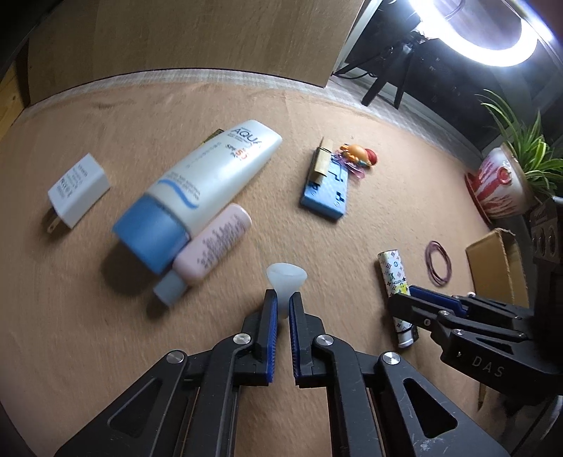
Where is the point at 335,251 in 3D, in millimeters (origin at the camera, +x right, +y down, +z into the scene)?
(41, 9, 163)

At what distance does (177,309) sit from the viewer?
113 mm

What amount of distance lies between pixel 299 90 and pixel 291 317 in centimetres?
30.2

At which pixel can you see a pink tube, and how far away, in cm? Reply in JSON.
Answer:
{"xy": [213, 244], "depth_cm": 11.6}

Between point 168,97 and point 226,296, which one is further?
point 168,97

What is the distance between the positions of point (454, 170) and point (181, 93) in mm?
523

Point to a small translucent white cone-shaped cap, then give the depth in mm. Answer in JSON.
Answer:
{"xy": [286, 281], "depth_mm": 119}

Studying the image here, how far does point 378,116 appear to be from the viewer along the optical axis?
1.015 feet

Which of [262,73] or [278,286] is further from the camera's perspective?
[262,73]

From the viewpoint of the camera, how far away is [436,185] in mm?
277

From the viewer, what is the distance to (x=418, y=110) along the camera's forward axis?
446 mm

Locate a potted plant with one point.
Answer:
[507,179]

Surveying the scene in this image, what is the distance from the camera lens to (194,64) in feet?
0.709

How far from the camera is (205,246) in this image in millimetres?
114

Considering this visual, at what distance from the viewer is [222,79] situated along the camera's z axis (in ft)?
0.729

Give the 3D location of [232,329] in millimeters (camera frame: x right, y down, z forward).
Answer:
(-30, 54, 119)

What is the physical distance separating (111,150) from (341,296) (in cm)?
23.0

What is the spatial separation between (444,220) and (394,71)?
0.276 m

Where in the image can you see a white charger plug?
(77, 191)

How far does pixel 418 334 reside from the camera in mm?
157

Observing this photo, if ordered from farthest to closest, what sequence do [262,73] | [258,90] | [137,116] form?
[262,73], [258,90], [137,116]

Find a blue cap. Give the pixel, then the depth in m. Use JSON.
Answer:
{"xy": [153, 233], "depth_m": 0.100}
